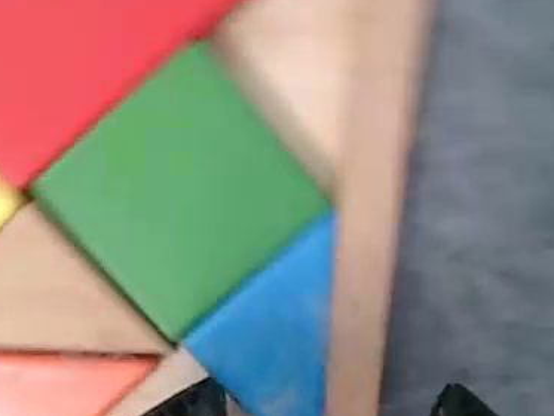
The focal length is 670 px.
- What width must the gripper clear to close on the green square near (180, 190)? Tell me briefly.
- Side to side, the width of the green square near (180, 190) is about 40 mm.
- What is the distance between the camera and the green square near (180, 190)? Tell me briefly.
- Relative to the camera, the green square near (180, 190) sits at a depth of 124 mm.
